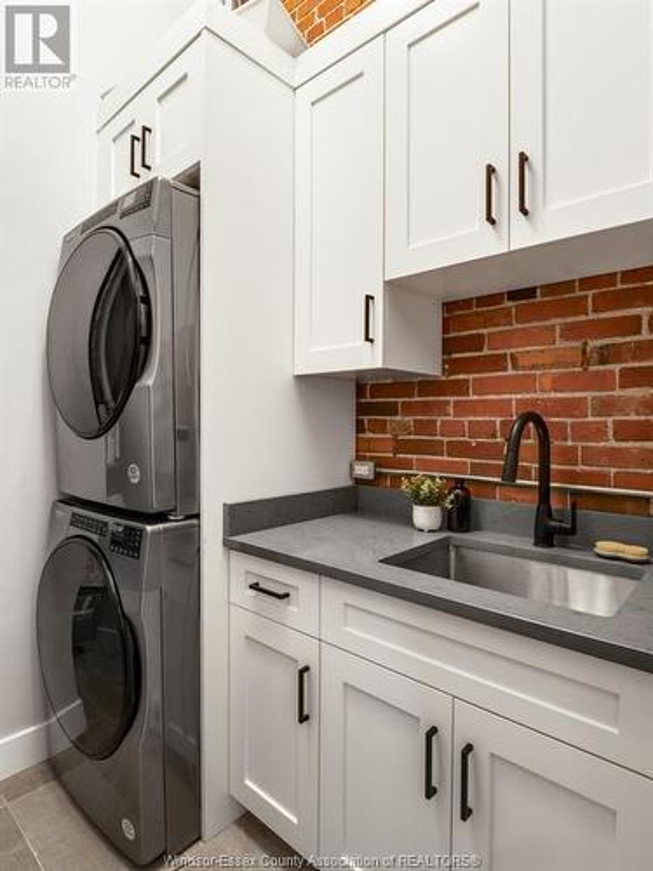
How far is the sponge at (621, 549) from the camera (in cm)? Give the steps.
Endpoints: (593, 547), (649, 555)
Physical span ≈ 14.6 cm
Apparent span = √((649 - 593)² + (555 - 547)²) = 57 px
Focal length ≈ 520 px
Distance from the camera = focal length × physical span / apparent span = 520 × 14.6 / 57 = 133.2 cm
